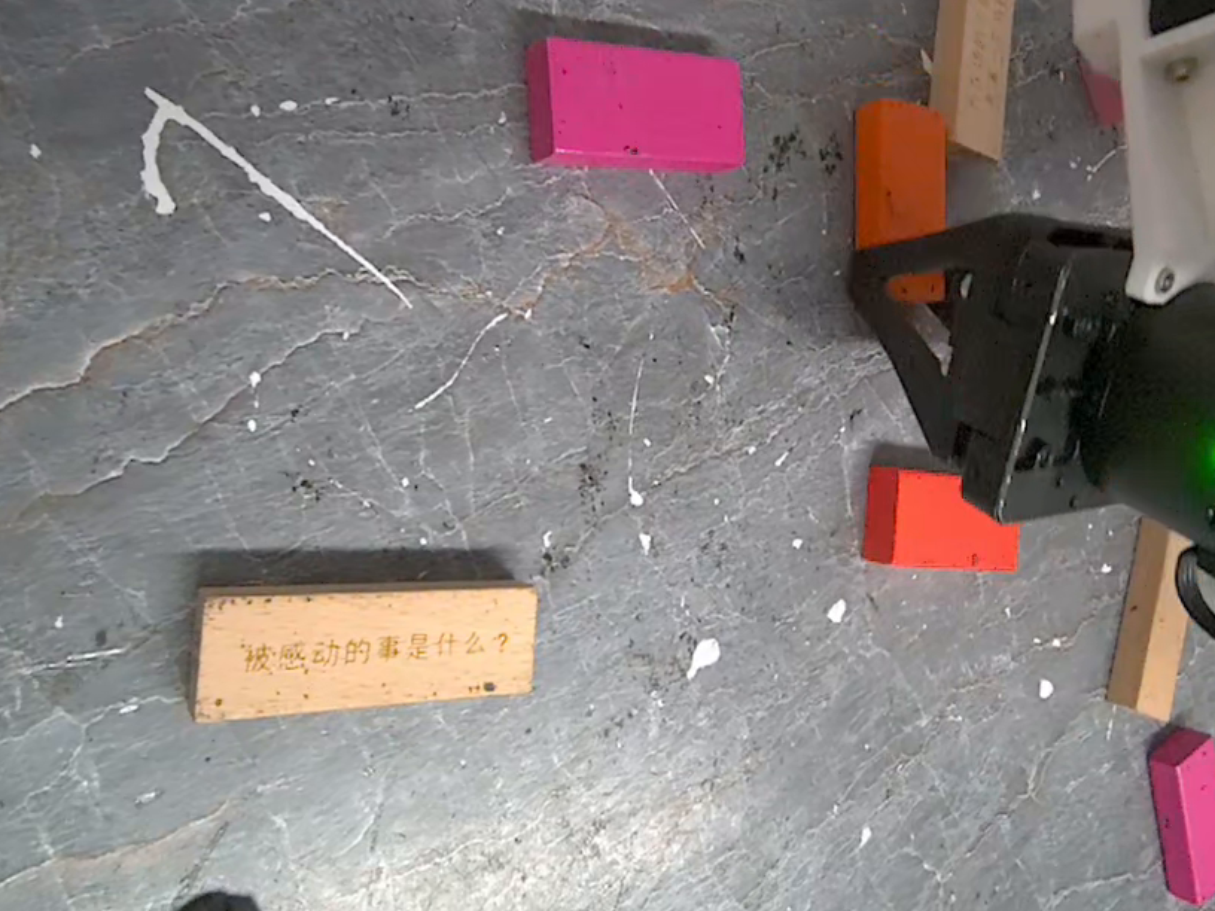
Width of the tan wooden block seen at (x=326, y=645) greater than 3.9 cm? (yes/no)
no
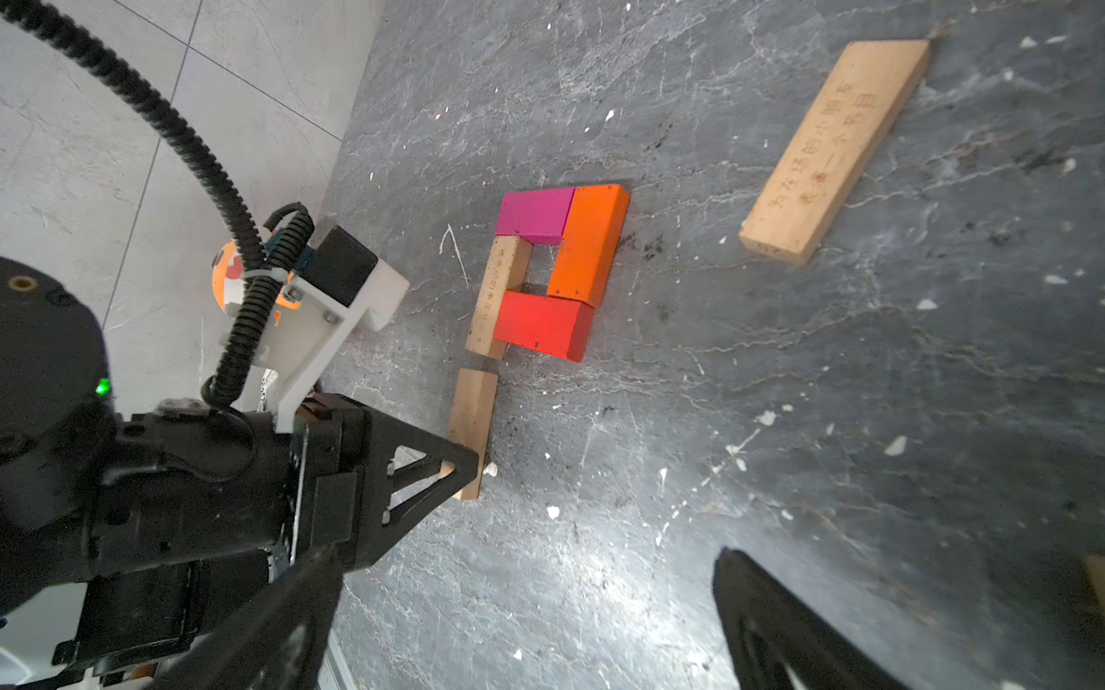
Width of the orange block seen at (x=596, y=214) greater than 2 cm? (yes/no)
yes
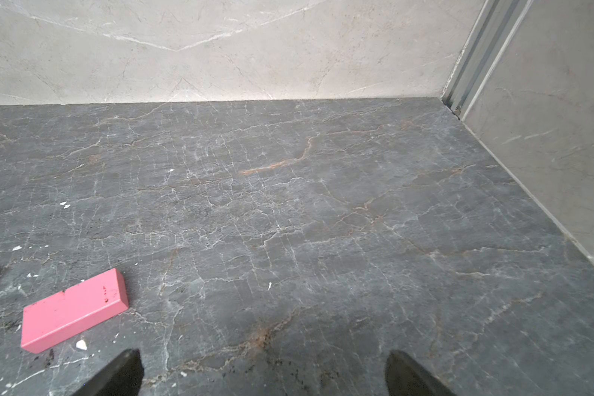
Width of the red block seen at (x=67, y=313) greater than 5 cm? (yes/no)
no
